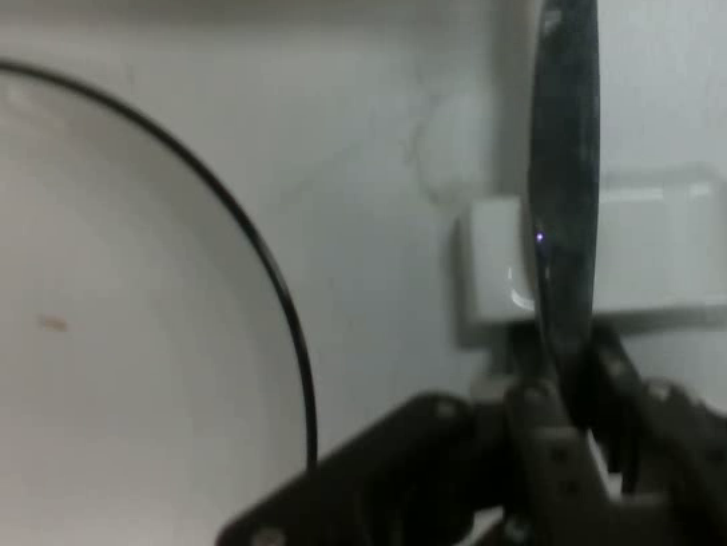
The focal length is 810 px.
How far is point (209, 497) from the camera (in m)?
0.19
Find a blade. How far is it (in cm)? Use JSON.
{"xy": [565, 103], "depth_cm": 17.6}
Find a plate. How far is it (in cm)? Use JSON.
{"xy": [158, 398], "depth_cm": 19.9}
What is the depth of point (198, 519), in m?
0.19
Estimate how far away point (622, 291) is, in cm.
19.4
